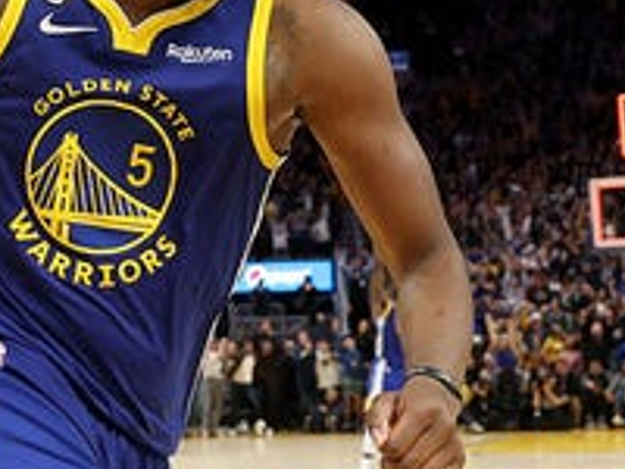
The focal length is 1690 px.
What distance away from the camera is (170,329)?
9.09 feet

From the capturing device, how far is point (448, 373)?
2638 millimetres

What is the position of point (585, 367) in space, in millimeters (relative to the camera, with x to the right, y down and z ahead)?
(3681, 1798, 23610)

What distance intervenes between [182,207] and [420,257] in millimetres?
407

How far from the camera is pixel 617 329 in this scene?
79.6ft

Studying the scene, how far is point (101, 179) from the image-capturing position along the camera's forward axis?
2.69 m

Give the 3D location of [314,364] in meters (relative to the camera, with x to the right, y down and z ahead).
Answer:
(0.01, 1.94, 25.56)

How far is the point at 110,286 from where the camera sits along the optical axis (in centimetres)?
270

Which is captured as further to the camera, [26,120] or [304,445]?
[304,445]

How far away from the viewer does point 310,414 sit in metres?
25.3

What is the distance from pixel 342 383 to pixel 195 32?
22752 mm

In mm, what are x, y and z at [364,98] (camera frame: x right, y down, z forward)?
(84, -226, 2827)

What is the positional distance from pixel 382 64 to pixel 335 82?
9 centimetres

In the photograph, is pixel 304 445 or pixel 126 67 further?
pixel 304 445

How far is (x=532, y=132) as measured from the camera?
32.7 meters

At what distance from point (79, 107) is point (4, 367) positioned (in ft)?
1.42

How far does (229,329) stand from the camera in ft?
96.5

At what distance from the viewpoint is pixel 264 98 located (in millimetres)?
2772

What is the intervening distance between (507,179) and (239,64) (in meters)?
28.9

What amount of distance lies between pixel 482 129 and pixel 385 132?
100ft
